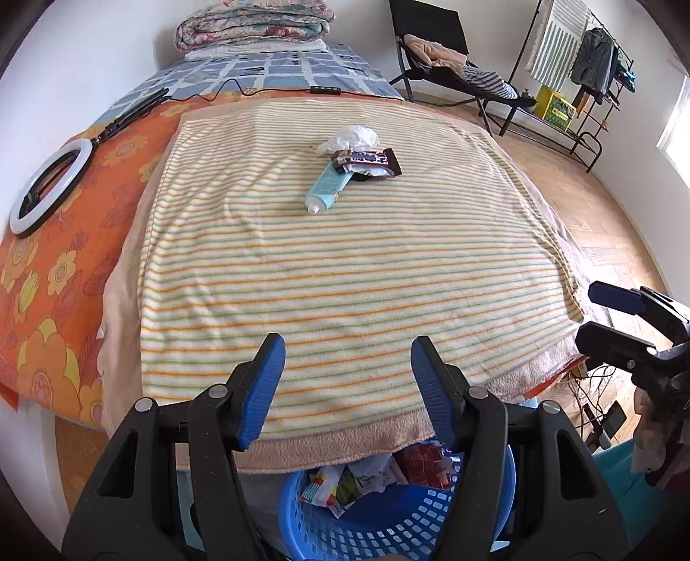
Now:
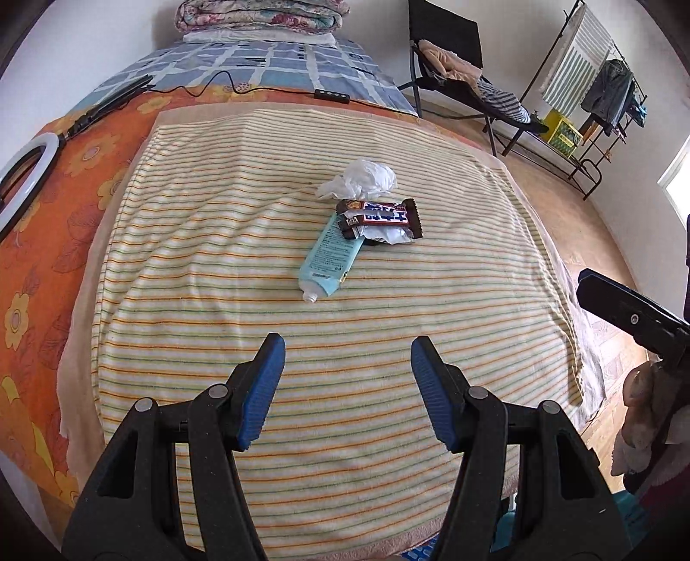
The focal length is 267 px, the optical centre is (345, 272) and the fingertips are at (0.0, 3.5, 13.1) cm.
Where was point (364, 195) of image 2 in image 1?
[351, 148]
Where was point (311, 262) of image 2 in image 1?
[314, 189]
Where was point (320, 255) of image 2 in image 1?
[320, 185]
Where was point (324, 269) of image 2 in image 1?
[323, 192]
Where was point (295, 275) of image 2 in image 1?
[302, 200]
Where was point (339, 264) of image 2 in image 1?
[334, 187]
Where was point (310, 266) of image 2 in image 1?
[313, 192]
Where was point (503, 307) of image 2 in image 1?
[481, 226]
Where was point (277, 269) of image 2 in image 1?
[289, 197]
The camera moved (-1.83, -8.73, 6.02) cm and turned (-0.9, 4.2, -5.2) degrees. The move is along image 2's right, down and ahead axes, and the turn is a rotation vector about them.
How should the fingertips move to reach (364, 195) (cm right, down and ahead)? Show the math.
Match in image 1: (351, 148)
Lens distortion: too large to triangulate
Depth by eye: about 24.7 cm
Right of the camera: about 1.8 cm
Down from the camera: about -7.3 cm
Offset = (right, down, depth) - fingertips = (1.8, -7.3, 24.7) - (0.0, 3.5, 13.1) = (1.8, -10.8, 11.6) cm
Between the fingers? no
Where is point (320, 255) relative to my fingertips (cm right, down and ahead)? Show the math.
Match in image 1: (320, 185)
Lens distortion: too large to triangulate
Depth by eye: about 20.9 cm
Right of the camera = (x - centre x) * depth / focal length = (320 - 345) * 20.9 / 267 = -2.0 cm
Down from the camera = (y - centre y) * depth / focal length = (255 - 272) * 20.9 / 267 = -1.3 cm
Offset = (right, down, depth) - fingertips = (-2.0, -1.3, 20.9) - (0.0, 3.5, 13.1) = (-2.0, -4.8, 7.8) cm
Between the fingers? no
